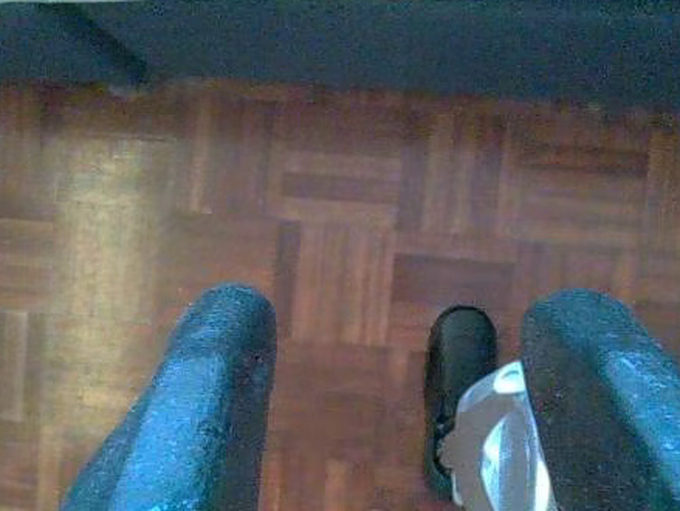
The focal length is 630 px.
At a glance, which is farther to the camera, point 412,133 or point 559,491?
point 412,133

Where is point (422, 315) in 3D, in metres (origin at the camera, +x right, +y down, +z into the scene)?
(0.089, 0.065, 0.680)

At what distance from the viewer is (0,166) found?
0.736 meters

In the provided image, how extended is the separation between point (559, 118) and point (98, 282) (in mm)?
540

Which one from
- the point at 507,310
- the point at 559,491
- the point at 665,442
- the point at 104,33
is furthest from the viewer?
the point at 507,310

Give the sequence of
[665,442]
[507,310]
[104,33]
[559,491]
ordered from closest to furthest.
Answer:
1. [665,442]
2. [559,491]
3. [104,33]
4. [507,310]

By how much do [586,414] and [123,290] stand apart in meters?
0.692

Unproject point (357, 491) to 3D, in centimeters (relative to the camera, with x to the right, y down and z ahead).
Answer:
(1.9, 26.0, 68.1)

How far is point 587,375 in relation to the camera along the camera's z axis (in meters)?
0.077

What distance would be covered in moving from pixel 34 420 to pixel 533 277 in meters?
0.583

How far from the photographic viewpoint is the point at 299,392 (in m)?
0.691

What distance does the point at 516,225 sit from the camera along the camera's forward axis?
0.677 metres

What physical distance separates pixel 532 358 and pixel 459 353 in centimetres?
53.4

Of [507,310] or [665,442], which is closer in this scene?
[665,442]

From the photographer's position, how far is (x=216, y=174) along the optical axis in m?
0.709

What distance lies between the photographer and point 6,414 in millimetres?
725

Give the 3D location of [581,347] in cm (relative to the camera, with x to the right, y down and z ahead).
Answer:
(3.1, 1.2, 8.0)

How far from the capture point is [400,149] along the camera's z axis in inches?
27.12

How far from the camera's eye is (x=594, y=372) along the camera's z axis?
7.6cm

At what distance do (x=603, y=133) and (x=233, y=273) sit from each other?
42.7 cm

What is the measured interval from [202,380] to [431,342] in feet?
2.009

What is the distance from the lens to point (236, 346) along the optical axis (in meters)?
0.078

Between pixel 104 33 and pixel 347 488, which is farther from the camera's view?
pixel 347 488
